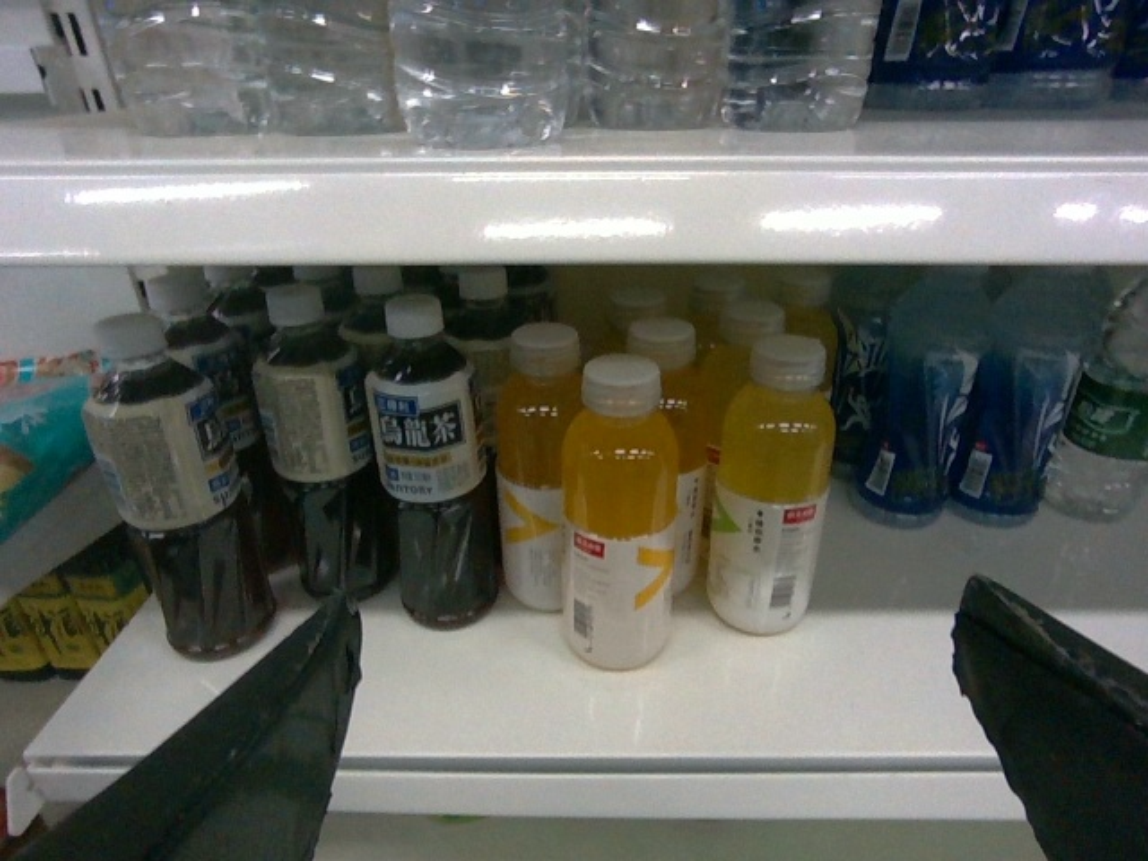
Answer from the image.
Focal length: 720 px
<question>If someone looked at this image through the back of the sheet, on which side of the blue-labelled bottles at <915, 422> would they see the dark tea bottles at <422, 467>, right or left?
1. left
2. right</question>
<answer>2</answer>
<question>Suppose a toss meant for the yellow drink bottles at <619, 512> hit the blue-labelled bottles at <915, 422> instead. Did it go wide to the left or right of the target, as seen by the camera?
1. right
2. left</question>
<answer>1</answer>
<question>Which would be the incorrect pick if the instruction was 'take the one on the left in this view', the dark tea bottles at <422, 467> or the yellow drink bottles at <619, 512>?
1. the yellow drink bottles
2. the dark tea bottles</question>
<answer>1</answer>
